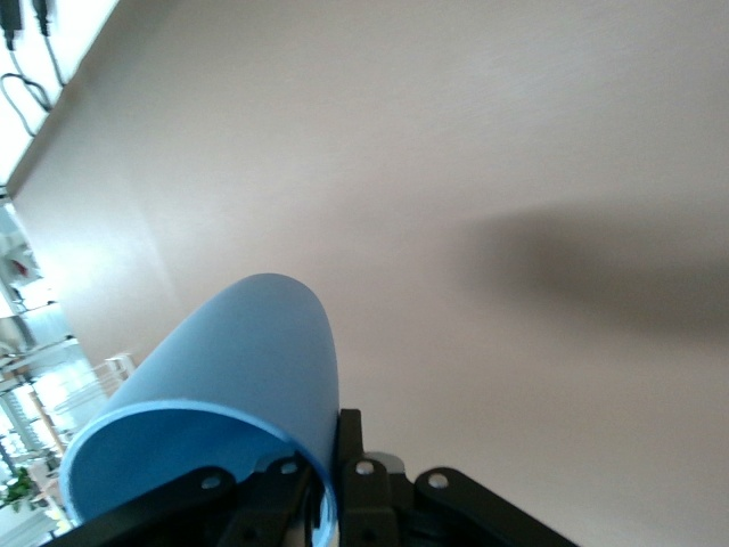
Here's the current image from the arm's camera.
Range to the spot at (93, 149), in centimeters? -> ~66.2 cm
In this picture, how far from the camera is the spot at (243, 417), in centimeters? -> ~10.9 cm
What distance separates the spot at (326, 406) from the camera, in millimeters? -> ~135 mm
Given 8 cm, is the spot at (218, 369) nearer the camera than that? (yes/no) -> no
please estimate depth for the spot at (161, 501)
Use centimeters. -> ~10.2 cm
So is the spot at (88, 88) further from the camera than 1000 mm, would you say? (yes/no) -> no
